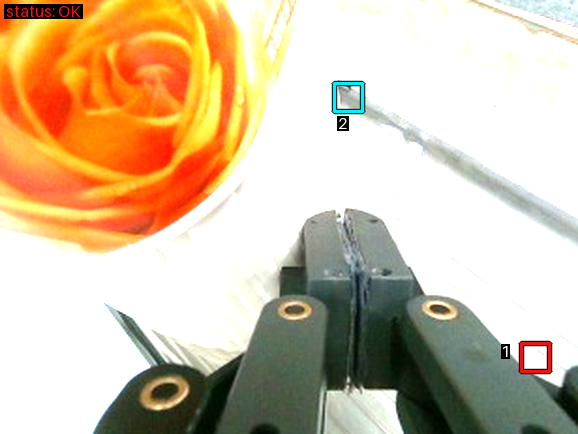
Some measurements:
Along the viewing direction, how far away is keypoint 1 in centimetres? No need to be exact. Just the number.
15
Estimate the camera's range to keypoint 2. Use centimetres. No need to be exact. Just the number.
23
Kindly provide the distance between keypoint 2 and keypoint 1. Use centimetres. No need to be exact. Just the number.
16
